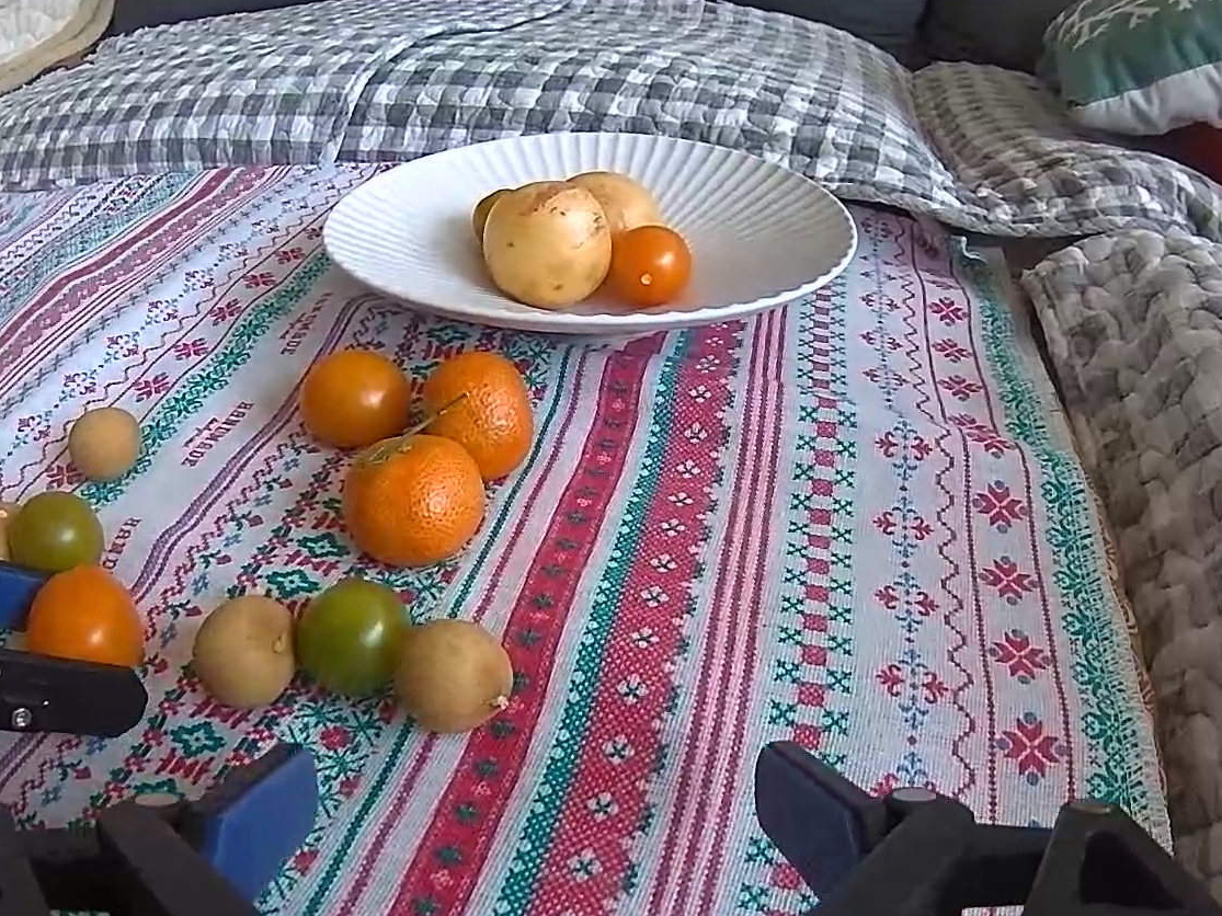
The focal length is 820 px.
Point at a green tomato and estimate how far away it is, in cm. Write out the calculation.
Position in the image: (355, 625)
Edges: (331, 691), (368, 582)
Size in pixels = √((368 - 331)² + (691 - 582)²) = 115 px
Real size ≈ 2.7 cm
Depth = focal length · real size / size in pixels = 820 · 2.7 / 115 = 19.3 cm
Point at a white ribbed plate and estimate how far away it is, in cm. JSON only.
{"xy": [769, 239], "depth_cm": 31.0}
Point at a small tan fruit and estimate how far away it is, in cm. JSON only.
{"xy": [246, 660], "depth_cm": 17.9}
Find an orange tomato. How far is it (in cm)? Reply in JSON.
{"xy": [81, 615], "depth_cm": 18.1}
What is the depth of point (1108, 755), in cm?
15.9
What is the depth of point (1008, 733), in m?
0.169
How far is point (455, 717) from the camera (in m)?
0.174
